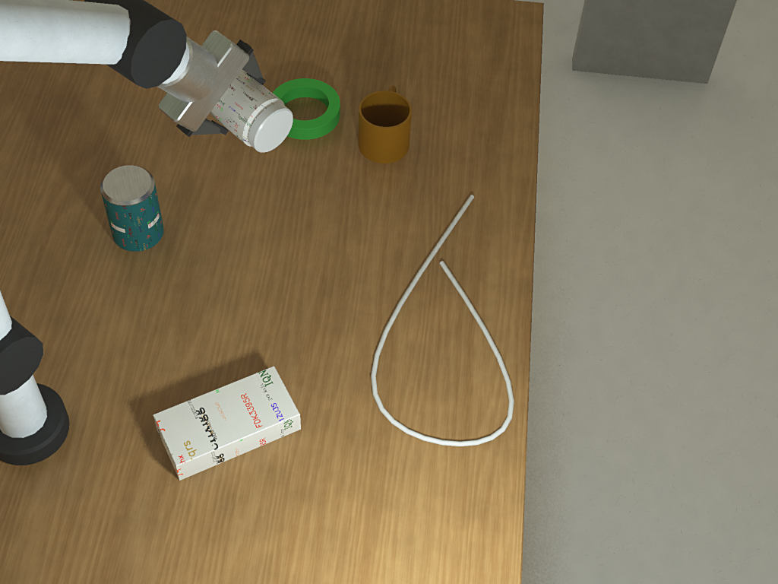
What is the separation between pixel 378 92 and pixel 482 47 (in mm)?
271

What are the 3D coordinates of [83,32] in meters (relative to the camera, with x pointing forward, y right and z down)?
(1.112, -0.298, -0.252)

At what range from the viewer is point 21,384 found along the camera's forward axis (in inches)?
51.98

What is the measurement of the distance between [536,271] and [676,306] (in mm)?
331

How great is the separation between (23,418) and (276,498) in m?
0.323

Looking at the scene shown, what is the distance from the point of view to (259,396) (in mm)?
1461

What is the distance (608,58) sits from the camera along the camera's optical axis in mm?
3045

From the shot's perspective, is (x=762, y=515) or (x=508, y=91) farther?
(x=762, y=515)

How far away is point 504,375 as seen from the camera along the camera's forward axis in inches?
60.33

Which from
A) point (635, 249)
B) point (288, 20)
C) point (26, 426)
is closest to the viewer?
point (26, 426)

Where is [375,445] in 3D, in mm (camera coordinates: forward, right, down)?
(1470, -17, 197)

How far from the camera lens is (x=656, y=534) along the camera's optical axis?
230.2 centimetres

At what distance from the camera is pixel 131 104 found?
5.953 ft

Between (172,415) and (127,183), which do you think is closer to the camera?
(172,415)

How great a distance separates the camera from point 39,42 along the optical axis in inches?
42.03

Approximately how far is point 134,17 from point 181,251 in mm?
522

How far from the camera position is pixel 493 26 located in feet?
6.408
